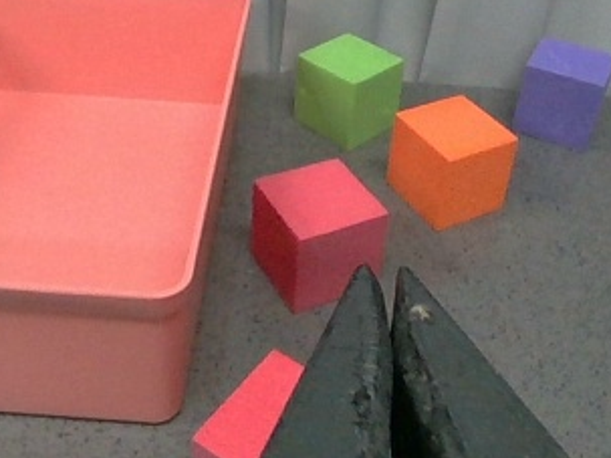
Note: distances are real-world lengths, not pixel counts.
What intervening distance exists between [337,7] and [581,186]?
0.249 m

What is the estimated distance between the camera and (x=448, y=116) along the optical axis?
1.822 ft

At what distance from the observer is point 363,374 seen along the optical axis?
80mm

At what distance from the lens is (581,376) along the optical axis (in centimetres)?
46.3

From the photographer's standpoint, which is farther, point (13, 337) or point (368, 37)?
point (368, 37)

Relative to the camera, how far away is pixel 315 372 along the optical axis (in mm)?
80

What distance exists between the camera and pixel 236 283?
0.504 meters

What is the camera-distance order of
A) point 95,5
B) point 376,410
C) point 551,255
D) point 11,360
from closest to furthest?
point 376,410
point 11,360
point 551,255
point 95,5

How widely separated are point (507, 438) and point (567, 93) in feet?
1.925

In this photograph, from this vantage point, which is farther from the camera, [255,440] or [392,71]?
[392,71]

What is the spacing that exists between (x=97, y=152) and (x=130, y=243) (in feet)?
0.356

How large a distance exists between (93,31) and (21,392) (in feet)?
1.071

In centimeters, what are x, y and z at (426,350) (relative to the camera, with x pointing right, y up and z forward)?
(1.2, -1.2, 8.3)

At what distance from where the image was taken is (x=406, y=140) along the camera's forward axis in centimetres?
55.4

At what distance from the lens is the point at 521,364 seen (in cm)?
46.8

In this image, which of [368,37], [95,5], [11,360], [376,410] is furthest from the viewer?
[368,37]

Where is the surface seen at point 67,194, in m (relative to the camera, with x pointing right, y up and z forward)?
(-0.166, 0.024, 0.561)

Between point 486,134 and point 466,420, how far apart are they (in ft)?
1.589

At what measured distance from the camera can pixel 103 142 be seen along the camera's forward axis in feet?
2.002

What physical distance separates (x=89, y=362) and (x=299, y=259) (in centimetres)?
13.2

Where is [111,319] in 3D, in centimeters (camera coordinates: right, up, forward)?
(-8.5, -3.9, 35.6)

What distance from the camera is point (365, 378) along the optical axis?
7.9 centimetres

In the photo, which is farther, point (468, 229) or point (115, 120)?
point (115, 120)
